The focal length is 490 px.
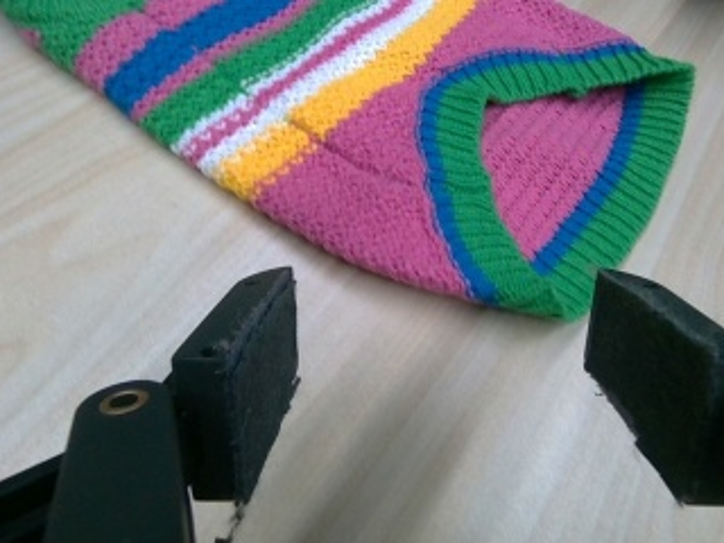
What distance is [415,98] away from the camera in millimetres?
175

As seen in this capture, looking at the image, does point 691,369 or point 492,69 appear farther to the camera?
point 492,69

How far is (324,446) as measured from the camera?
126mm

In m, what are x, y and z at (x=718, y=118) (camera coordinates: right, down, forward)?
(0.159, -0.068, 0.205)

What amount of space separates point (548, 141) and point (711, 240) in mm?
72

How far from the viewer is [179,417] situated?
7.0cm

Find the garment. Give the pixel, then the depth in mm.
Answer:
(453, 145), 166 mm

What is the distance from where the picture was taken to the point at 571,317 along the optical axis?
0.472 ft

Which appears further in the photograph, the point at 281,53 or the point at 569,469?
the point at 281,53

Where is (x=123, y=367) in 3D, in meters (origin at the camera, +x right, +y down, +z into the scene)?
(-0.060, 0.025, 0.130)

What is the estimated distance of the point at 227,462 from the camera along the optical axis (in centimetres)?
7.2

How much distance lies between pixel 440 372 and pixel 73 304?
3.96 inches

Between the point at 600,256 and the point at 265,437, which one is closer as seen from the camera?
the point at 265,437

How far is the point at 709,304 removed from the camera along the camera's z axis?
0.521 ft

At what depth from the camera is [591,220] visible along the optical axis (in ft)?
0.53

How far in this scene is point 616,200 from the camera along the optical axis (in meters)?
0.17

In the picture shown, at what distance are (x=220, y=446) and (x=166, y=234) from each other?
9.3 cm

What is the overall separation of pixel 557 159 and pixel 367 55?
0.08 metres
